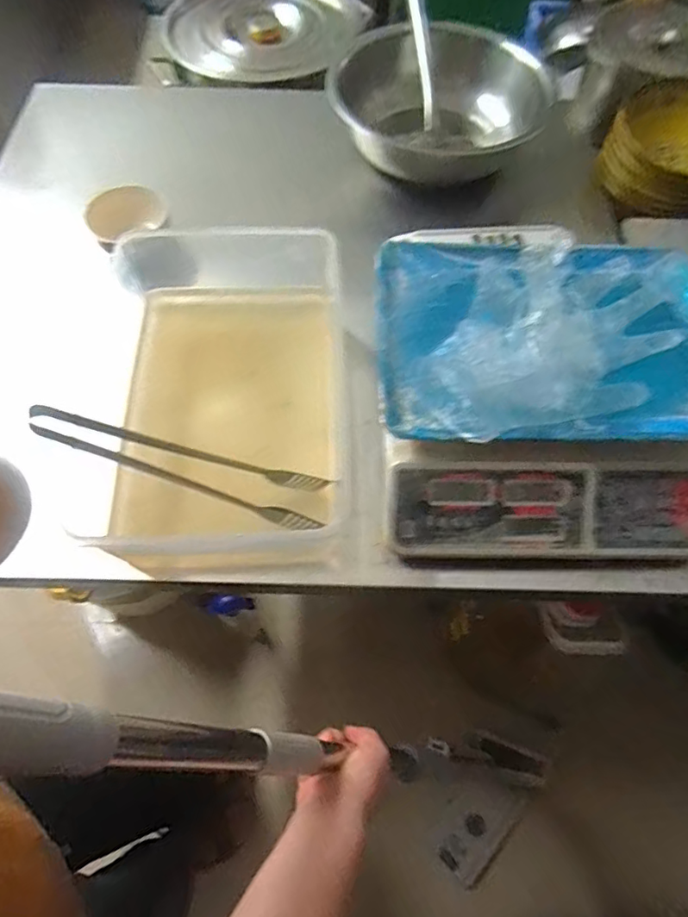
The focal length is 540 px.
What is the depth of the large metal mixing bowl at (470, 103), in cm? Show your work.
Opposite edges: (327, 97), (555, 97)
Physical size ≈ 32.8 cm
Size in the image = 555 − 327 = 228 px
Depth = focal length × physical size / size in the image = 540 × 32.8 / 228 = 77.7 cm
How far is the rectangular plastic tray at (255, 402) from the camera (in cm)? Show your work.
Opposite edges: (224, 229), (226, 572)
Physical size ≈ 36.9 cm
Size in the image = √((226 − 224)² + (572 − 229)²) = 343 px
Depth = focal length × physical size / size in the image = 540 × 36.9 / 343 = 58.1 cm
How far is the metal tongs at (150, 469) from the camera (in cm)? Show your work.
Opposite edges: (30, 409), (324, 487)
Physical size ≈ 28.5 cm
Size in the image = √((324 − 30)² + (487 − 409)²) = 304 px
Depth = focal length × physical size / size in the image = 540 × 28.5 / 304 = 50.6 cm
